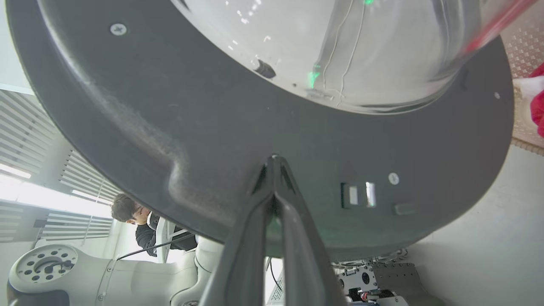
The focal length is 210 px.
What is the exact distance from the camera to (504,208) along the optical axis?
416mm
